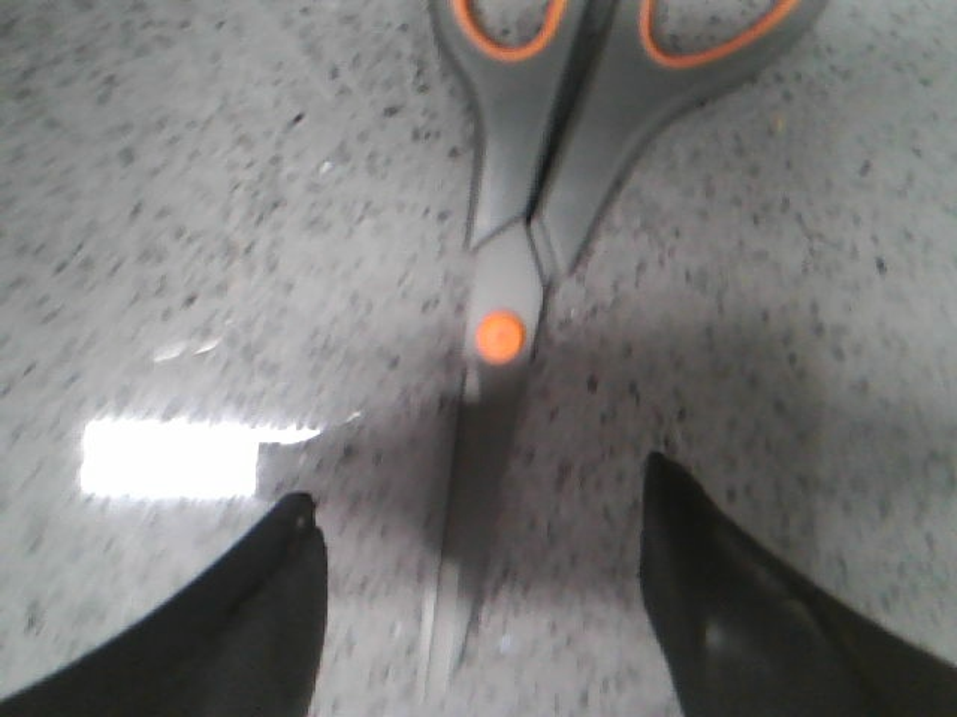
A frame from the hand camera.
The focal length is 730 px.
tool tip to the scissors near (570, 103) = 0.089 m
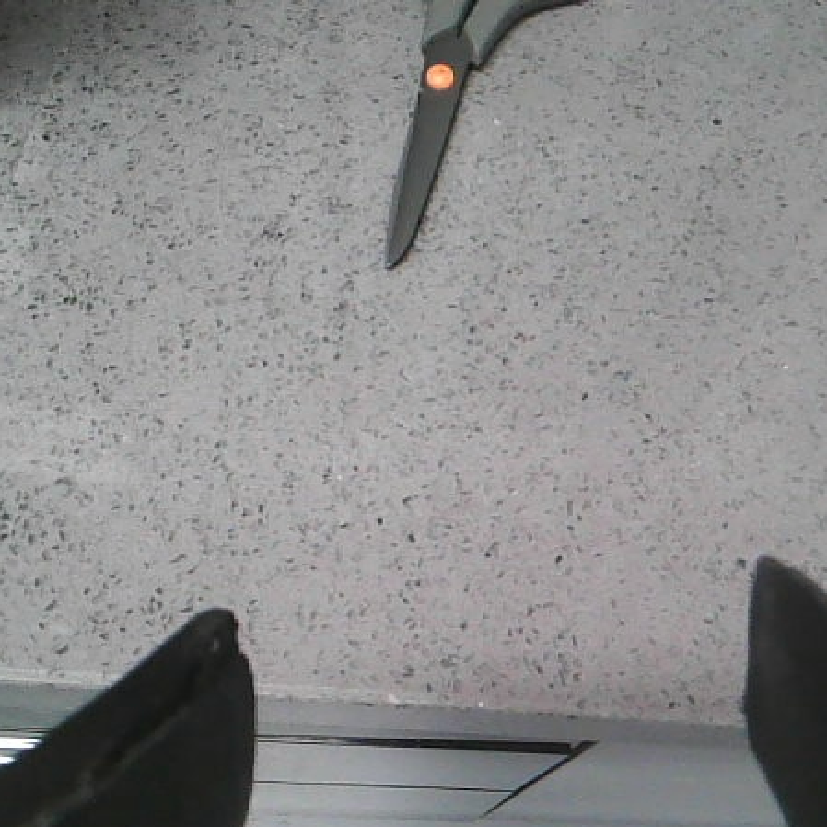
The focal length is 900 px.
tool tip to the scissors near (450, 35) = 0.277 m
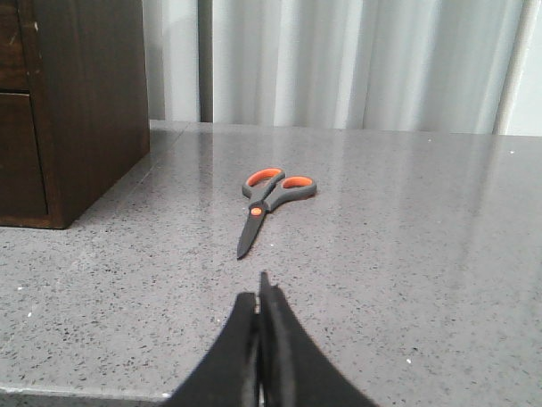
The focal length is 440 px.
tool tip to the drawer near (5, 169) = 0.312 m
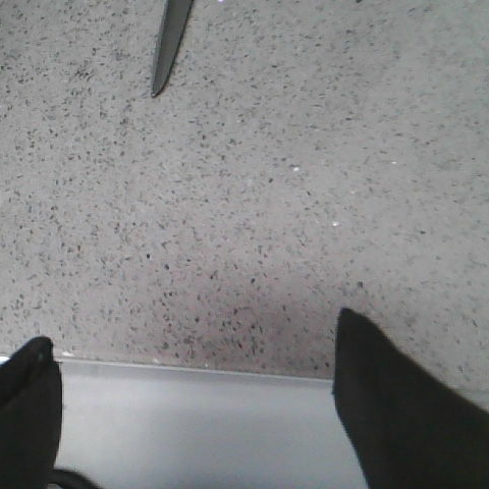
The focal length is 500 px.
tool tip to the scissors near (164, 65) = 0.196 m
